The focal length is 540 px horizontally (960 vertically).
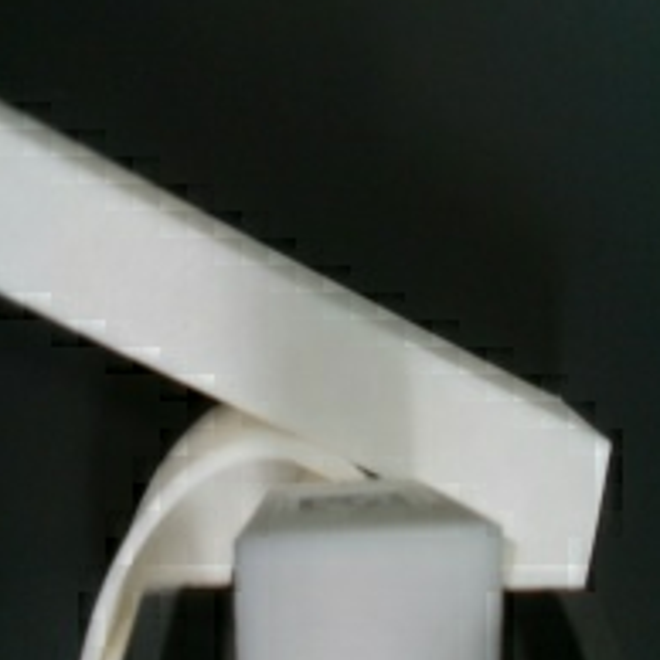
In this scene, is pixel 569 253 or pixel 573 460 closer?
pixel 573 460

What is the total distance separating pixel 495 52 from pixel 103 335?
0.116 meters

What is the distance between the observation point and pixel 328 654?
7.2 cm

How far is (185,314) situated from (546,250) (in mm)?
108

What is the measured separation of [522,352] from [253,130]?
90 mm

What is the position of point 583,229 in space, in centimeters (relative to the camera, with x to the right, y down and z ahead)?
(7.8, -1.7, 16.5)

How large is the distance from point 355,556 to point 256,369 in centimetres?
6.4

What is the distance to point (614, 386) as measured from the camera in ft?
0.562

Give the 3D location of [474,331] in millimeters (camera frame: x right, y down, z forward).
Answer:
(44, 0, 165)

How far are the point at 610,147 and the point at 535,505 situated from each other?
0.068 m

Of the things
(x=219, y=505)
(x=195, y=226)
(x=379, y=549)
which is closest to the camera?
(x=379, y=549)

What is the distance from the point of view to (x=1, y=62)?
0.482 feet

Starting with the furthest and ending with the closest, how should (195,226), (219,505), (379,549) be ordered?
1. (219,505)
2. (195,226)
3. (379,549)

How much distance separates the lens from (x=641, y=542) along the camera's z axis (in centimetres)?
17.7

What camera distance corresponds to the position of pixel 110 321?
0.415ft

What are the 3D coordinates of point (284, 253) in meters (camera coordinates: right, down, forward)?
(-0.014, -0.013, 0.158)

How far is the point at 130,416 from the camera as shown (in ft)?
0.522

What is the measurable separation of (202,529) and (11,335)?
0.063 meters

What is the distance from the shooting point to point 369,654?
0.073 m

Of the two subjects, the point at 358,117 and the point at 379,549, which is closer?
the point at 379,549

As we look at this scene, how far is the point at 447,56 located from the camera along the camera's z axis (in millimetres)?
157

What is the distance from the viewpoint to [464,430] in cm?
13.8
